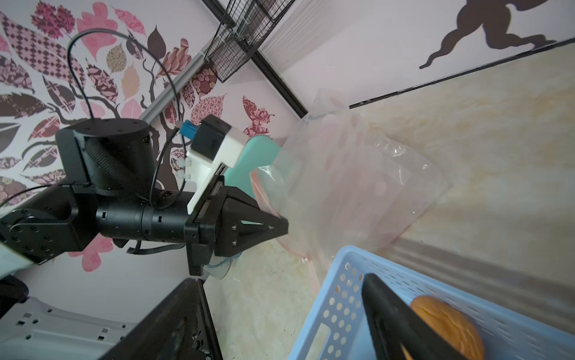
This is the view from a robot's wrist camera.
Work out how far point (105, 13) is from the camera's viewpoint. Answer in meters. 0.56
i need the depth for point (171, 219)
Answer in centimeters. 21
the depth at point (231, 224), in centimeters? 22
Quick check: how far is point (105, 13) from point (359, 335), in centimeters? 91
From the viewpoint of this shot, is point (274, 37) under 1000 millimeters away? Yes.
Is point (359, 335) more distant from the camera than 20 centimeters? Yes.
